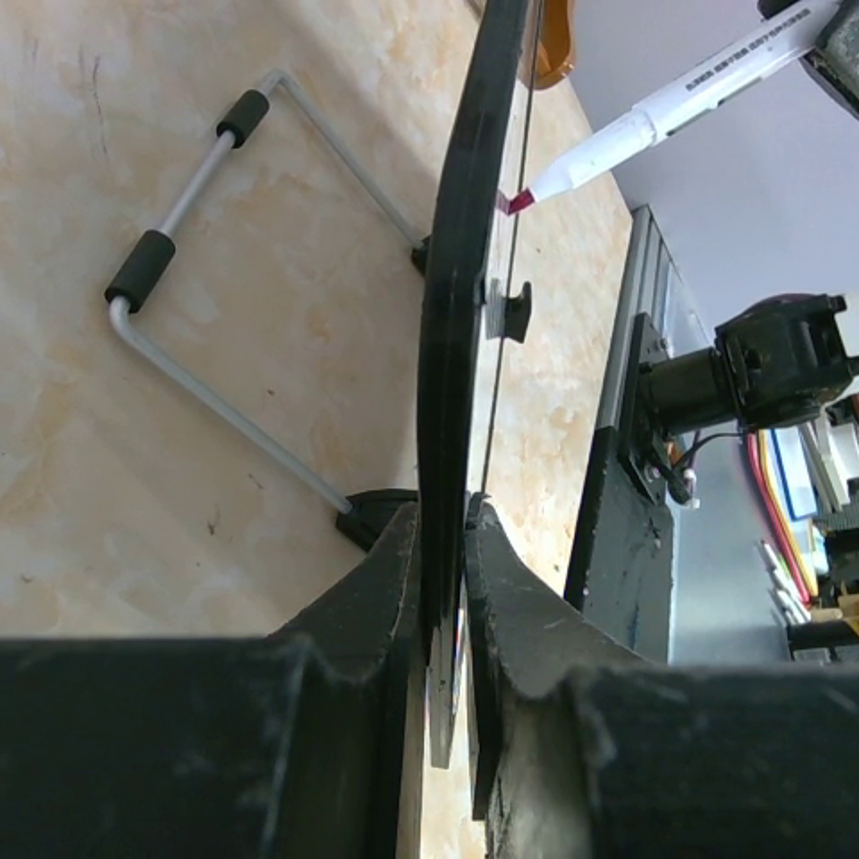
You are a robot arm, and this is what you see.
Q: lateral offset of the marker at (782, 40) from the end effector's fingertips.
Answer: 7.5 centimeters right
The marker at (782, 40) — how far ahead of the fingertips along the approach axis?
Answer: 8.6 centimeters
